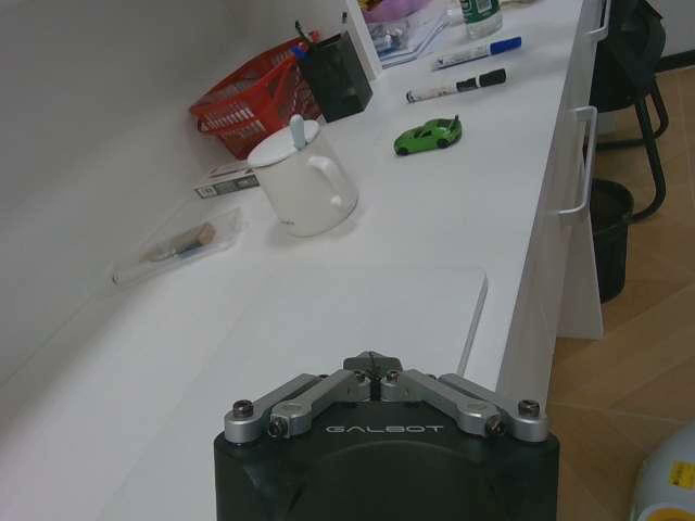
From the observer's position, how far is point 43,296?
559mm

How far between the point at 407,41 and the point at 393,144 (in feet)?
1.34

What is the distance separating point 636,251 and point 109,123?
1267 mm

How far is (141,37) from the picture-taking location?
0.67 metres

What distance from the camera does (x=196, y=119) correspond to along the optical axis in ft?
2.46

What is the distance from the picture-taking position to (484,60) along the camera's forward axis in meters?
0.63

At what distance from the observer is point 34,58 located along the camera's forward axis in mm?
555

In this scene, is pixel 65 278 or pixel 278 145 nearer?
pixel 278 145

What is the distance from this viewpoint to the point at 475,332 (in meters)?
0.28

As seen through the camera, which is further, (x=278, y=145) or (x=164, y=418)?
(x=278, y=145)

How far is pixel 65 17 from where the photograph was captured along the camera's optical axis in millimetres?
585

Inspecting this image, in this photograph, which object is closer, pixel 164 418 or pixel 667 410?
pixel 164 418

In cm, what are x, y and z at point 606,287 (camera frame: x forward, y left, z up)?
(105.1, -63.8, -4.9)

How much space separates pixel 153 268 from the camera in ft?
1.83

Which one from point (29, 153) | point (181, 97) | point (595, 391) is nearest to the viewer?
point (29, 153)

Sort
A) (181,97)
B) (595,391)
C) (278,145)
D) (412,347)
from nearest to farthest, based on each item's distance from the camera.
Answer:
(412,347) → (278,145) → (181,97) → (595,391)

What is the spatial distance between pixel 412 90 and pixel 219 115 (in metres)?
0.30

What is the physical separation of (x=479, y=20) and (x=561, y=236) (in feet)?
1.44

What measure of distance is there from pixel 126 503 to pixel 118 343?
23.0 cm

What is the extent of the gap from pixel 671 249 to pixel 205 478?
128.2 centimetres

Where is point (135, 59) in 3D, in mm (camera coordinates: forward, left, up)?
(664, 331, 324)

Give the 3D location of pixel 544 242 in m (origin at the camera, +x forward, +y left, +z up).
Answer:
(0.365, -0.168, 0.021)

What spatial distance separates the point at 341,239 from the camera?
0.43 m
